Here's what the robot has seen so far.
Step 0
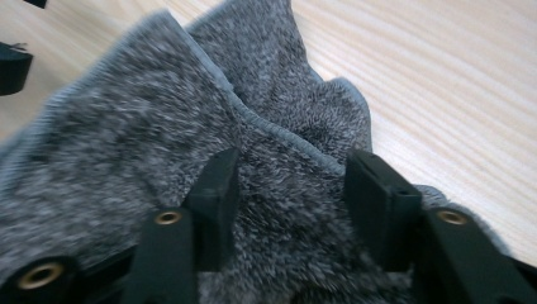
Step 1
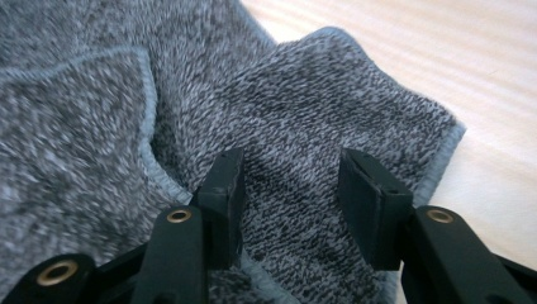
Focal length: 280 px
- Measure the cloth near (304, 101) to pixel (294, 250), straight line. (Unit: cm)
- approx. 5.6 cm
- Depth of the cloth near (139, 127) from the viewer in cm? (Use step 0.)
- approx. 13.2 cm
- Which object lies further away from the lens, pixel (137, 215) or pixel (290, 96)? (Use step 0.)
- pixel (290, 96)
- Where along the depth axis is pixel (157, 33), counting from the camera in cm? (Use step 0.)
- approx. 13.2 cm
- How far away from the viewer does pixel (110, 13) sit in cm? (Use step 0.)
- approx. 20.3 cm
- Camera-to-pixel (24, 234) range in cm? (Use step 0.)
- approx. 10.2 cm
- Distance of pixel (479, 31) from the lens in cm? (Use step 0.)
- approx. 20.5 cm
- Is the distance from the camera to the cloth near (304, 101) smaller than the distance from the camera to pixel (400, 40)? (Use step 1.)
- yep
